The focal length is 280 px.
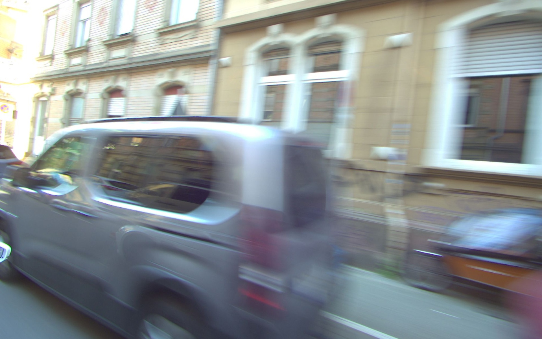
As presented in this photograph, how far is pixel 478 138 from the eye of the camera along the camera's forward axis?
8.58 metres

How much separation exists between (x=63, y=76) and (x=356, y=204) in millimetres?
11724

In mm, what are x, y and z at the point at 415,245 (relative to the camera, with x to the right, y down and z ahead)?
(2228, 1030, 4342)

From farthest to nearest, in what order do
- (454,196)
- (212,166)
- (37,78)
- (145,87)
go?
(37,78)
(145,87)
(454,196)
(212,166)

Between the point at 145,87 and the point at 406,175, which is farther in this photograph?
the point at 145,87

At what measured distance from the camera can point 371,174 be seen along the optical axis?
185 inches

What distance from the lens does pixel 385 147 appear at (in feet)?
15.3

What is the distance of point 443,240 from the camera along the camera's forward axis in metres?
4.17

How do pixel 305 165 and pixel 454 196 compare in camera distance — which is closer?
pixel 305 165

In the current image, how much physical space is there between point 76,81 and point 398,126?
36.8ft

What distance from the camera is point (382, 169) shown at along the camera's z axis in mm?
4644

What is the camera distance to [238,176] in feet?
4.83

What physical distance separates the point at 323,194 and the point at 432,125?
331cm

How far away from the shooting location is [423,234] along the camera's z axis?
4.30 meters

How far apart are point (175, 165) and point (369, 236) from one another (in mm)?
3625

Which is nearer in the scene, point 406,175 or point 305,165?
point 305,165

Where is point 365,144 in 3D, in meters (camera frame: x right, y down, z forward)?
(1.62, -0.54, 4.82)

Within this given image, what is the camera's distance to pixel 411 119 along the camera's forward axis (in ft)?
15.1

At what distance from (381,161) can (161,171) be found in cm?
379

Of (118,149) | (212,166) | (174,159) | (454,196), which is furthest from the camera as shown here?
(454,196)

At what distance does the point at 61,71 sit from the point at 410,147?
12896mm

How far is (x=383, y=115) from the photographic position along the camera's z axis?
4703mm

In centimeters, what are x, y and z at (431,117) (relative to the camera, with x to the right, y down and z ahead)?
(255, -92, 447)
